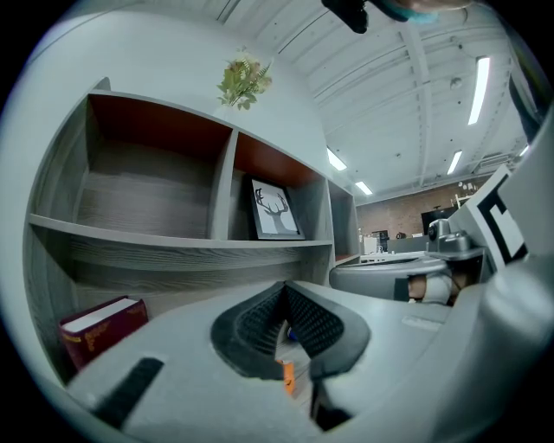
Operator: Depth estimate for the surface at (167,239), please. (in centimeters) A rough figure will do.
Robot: Somewhere near 13 centimeters.
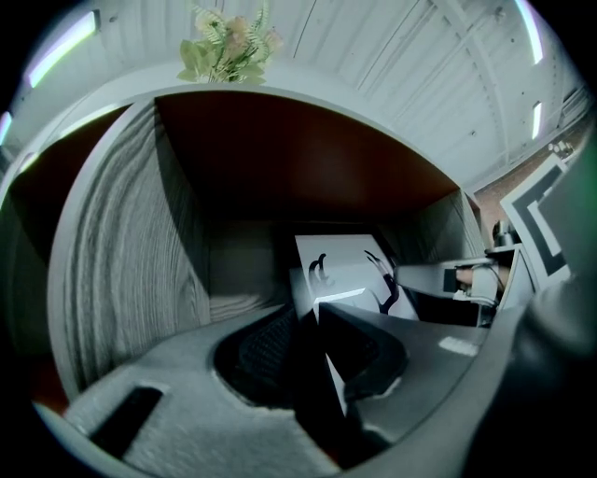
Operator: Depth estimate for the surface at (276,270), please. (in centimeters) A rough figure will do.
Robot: Somewhere near 15 centimeters.
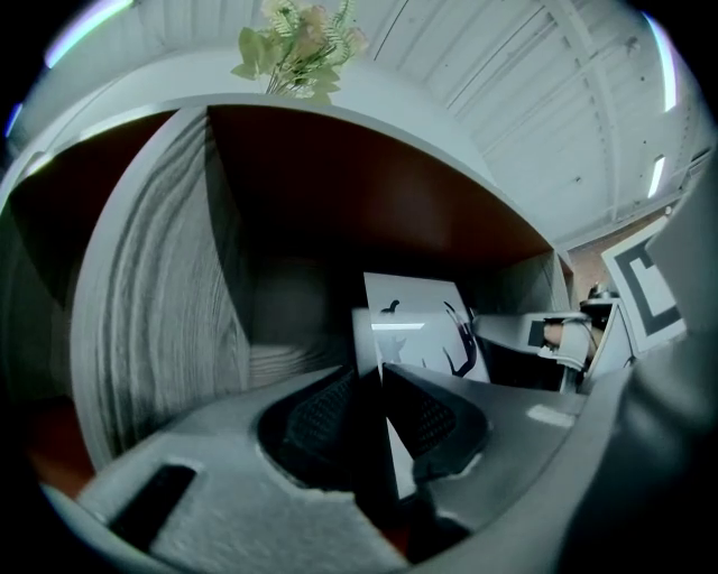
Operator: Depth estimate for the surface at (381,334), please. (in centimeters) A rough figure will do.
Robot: Somewhere near 12 centimeters.
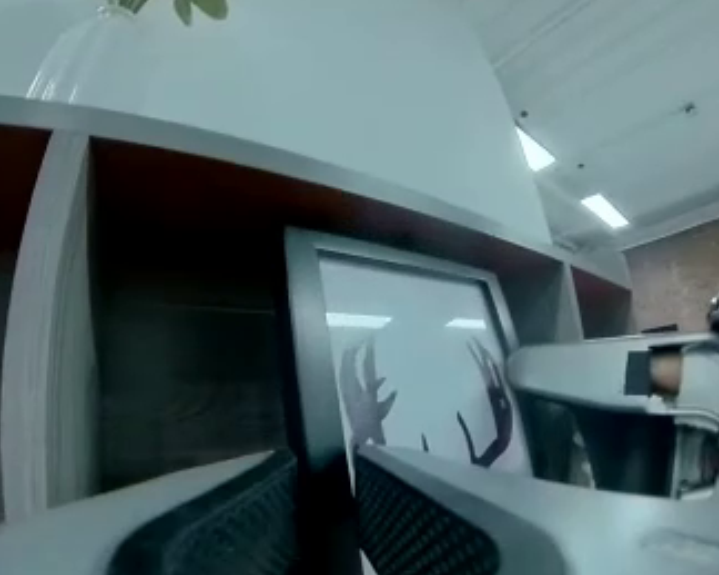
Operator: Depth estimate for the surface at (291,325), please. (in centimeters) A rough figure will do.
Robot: Somewhere near 12 centimeters.
